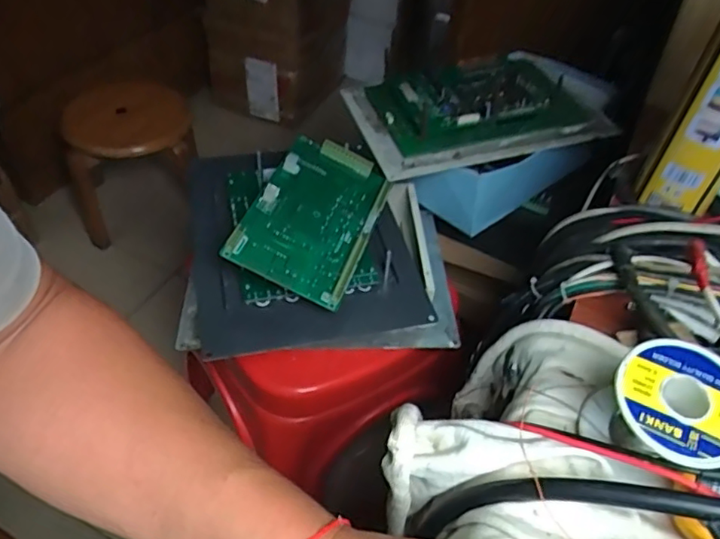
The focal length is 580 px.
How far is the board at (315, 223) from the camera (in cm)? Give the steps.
Opposite edges: (347, 146), (278, 286)
Actual size ≈ 15.9 cm
Apparent size = √((347 − 278)² + (286 − 146)²) = 156 px
Depth = focal length × actual size ÷ apparent size = 580 × 15.9 ÷ 156 = 59.1 cm
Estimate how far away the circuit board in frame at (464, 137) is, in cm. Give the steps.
Opposite edges: (363, 137), (606, 85)
Actual size ≈ 33.0 cm
Apparent size = √((606 − 363)² + (137 − 85)²) = 249 px
Depth = focal length × actual size ÷ apparent size = 580 × 33.0 ÷ 249 = 76.9 cm
